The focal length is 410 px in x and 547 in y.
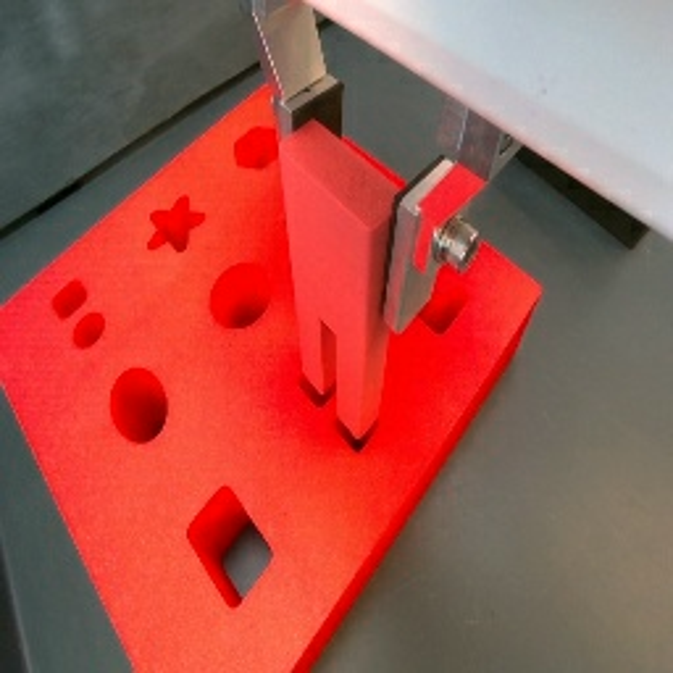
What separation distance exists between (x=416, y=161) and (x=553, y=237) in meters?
0.11

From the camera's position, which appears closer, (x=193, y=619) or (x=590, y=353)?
(x=193, y=619)

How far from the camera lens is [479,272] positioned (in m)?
0.23

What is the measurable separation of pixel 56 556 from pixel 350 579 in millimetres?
176

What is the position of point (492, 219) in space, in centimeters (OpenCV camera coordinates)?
(12.4, -6.8, 30.9)

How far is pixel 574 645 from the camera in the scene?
0.641 ft

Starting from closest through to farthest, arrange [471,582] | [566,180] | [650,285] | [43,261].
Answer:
[471,582], [650,285], [566,180], [43,261]

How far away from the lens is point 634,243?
0.930ft

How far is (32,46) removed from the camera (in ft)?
1.10

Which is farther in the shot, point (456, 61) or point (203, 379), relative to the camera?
point (203, 379)

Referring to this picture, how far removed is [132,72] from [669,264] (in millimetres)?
440

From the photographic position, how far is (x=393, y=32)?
0.270 ft

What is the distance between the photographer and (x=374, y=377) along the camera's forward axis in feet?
0.52

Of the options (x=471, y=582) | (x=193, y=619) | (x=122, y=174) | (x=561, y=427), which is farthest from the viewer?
(x=122, y=174)

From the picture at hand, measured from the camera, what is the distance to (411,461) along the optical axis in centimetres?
18.8

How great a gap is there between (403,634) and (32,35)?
428 millimetres

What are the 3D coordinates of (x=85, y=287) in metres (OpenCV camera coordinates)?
(-0.149, -0.024, 0.251)

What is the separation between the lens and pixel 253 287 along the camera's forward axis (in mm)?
256

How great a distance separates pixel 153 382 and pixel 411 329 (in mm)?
143

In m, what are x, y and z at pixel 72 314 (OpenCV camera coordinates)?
(-0.161, -0.012, 0.256)

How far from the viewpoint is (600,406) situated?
0.796ft

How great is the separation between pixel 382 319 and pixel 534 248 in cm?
20.8

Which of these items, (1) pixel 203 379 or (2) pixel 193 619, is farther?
(1) pixel 203 379
